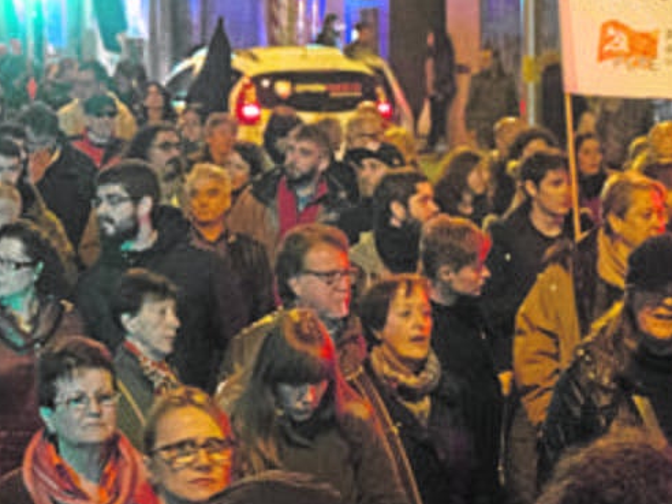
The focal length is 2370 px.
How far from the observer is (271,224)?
12.8 metres

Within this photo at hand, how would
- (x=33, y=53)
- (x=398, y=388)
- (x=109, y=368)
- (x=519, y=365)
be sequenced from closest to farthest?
(x=109, y=368), (x=398, y=388), (x=519, y=365), (x=33, y=53)

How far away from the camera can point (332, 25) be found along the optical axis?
3432cm

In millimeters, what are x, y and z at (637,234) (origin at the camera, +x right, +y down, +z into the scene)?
(1135, -67, 8943)

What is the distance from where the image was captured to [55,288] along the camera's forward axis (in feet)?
26.4

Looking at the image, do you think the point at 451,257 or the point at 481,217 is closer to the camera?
the point at 451,257

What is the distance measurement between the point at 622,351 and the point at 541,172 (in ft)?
12.9

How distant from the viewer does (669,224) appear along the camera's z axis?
10457 millimetres

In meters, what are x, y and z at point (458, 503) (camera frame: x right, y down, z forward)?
(0.37, 0.75, 7.06)

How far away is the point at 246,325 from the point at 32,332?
2.10 m

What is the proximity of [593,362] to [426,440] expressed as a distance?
664 mm

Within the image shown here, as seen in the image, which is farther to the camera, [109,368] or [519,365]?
[519,365]

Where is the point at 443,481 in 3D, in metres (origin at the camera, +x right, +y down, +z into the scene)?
(0.32, 0.69, 7.09)

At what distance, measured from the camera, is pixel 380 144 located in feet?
45.4

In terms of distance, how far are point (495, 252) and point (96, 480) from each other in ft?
16.1

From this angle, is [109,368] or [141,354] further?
[141,354]

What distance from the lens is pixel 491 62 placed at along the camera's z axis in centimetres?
2874

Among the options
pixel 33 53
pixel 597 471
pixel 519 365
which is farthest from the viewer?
pixel 33 53

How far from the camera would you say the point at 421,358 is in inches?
287

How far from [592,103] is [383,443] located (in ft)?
61.0

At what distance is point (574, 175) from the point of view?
8.99 meters

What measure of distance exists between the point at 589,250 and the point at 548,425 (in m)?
2.86

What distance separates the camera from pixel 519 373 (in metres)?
8.57
